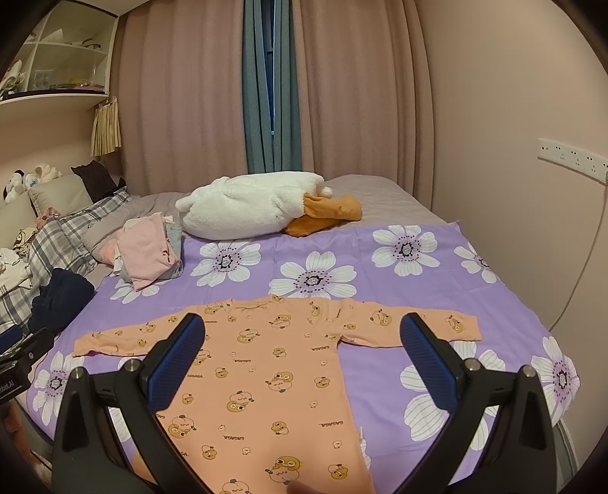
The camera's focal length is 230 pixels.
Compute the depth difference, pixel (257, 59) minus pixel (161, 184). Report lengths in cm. -34.6 cm
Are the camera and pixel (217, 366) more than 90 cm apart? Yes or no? No
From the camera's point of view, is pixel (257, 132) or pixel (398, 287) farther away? Pixel (257, 132)
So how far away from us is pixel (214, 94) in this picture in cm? 117.7 cm
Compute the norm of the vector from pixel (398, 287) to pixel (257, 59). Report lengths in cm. 147.9 cm
